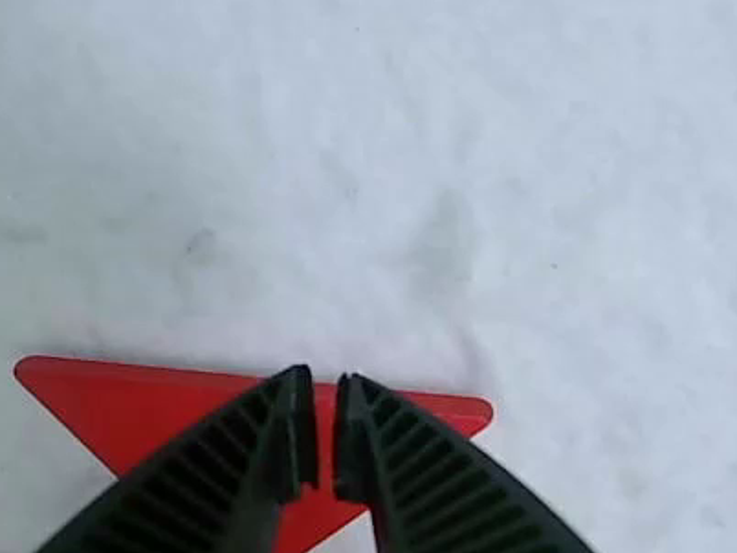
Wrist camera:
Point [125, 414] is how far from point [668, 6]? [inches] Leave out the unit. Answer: 5.0
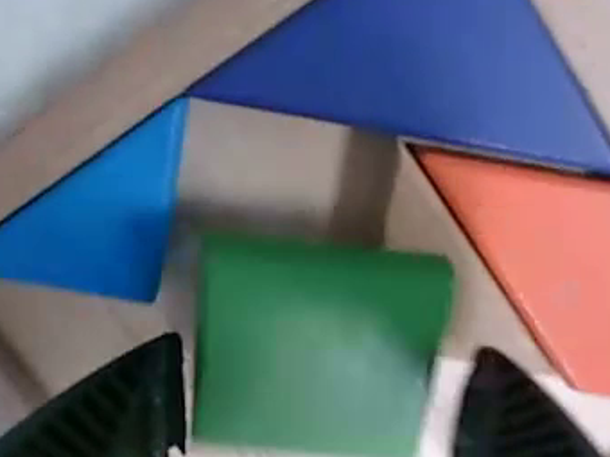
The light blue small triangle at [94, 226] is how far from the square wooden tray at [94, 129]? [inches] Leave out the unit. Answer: 0.6
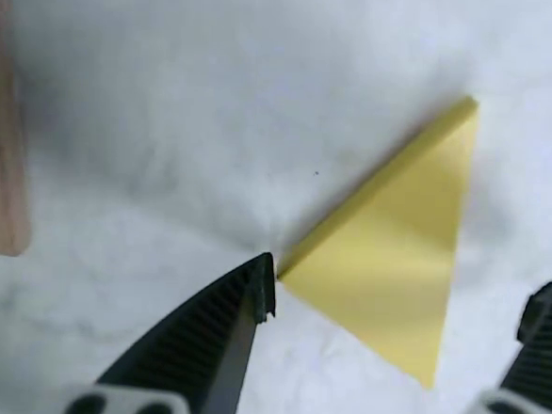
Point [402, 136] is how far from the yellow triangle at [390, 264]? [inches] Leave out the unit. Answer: 1.5
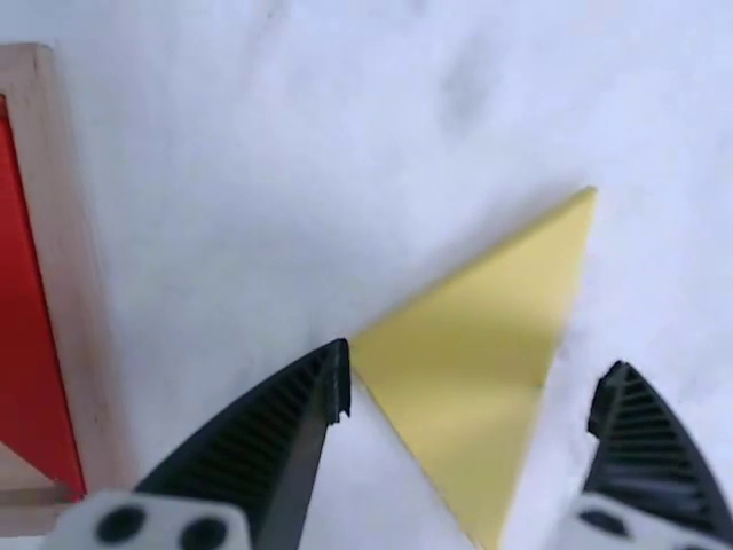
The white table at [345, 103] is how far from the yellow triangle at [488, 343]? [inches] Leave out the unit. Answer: 2.5
